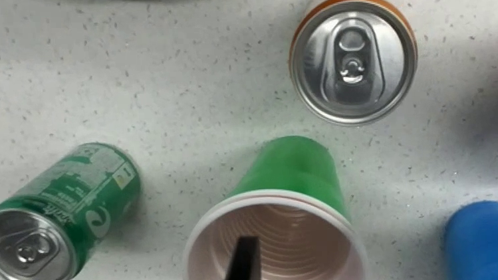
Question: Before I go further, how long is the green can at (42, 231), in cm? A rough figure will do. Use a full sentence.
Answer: The actual length of the green can at (42, 231) is close to 11cm.

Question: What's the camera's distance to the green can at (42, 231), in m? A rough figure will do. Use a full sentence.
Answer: The green can at (42, 231) is at a depth of 0.27m.

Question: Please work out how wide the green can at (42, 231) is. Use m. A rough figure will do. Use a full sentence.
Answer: The width across the green can at (42, 231) works out to 0.05m.

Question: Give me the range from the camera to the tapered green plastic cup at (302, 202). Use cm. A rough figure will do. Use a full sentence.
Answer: The distance from the camera to the tapered green plastic cup at (302, 202) is 22cm.

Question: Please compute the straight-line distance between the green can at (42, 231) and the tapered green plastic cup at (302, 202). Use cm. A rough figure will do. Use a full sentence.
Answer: The green can at (42, 231) and the tapered green plastic cup at (302, 202) are 15cm apart.

